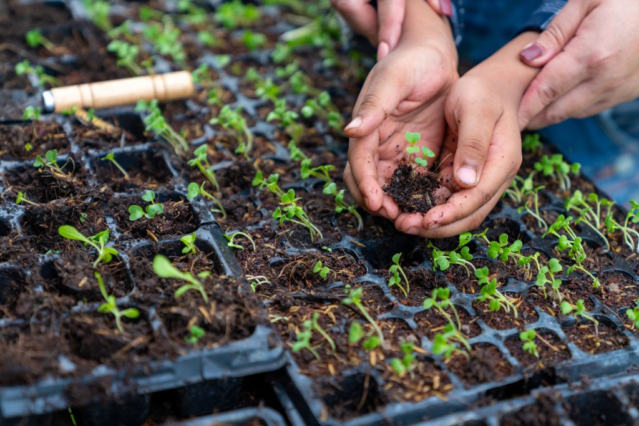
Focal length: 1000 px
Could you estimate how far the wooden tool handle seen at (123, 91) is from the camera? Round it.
~68cm
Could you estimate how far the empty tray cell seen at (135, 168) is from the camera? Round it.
~64cm
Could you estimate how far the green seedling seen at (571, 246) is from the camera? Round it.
~58cm
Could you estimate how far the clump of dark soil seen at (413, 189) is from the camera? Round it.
~57cm
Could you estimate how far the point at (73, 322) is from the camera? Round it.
~49cm
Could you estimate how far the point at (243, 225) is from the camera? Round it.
~59cm
